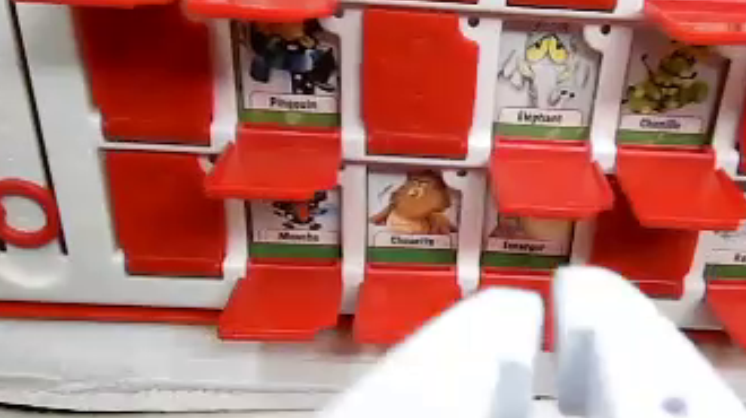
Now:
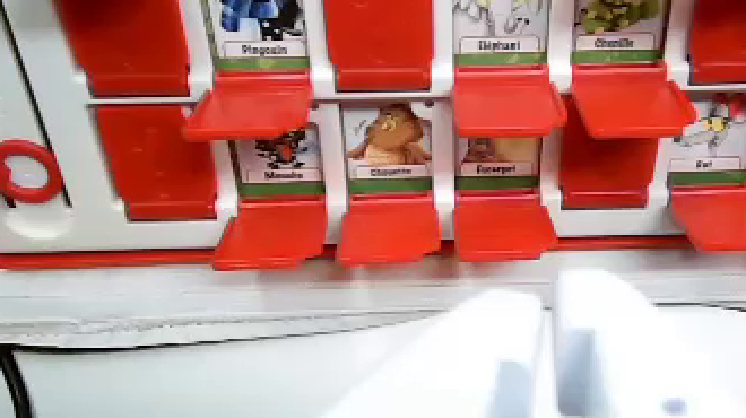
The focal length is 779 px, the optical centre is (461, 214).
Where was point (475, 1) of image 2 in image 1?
[520, 70]
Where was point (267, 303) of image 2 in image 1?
[267, 373]
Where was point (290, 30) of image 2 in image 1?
[323, 85]
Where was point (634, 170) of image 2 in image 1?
[670, 259]
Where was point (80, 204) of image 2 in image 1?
[77, 252]
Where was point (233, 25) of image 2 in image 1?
[264, 76]
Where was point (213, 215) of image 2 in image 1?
[219, 274]
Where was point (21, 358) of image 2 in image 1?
out of view
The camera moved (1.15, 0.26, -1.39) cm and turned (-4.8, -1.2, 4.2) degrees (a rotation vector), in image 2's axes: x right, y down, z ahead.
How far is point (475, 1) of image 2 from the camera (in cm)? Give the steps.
In image 1: (520, 70)
Lens distortion: small
Corrected for the turn = (520, 70) rotated by (4.8, 1.2, -4.2) degrees = (524, -4)
Disparity in x = 524 - 475 = 49 px
Pixels from centre = 524 - 461 = 63 px
Depth = (focal length * move right - pixels from centre * move ahead) / disparity = (779 * 1.15 - 63 * (-1.39)) / 49 = (895.85 - (-87.57)) / 49 = 983.42 / 49 = 20.1 cm
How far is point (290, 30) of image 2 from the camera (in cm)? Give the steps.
In image 1: (323, 85)
Lens distortion: small
Corrected for the turn = (323, 85) rotated by (4.8, 1.2, -4.2) degrees = (326, 28)
Disparity in x = 326 - 290 = 36 px
Pixels from centre = 326 - 461 = -135 px
Depth = (focal length * move right - pixels from centre * move ahead) / disparity = (779 * 1.15 - (-135) * (-1.39)) / 36 = (895.85 - 187.65) / 36 = 708.2 / 36 = 19.7 cm
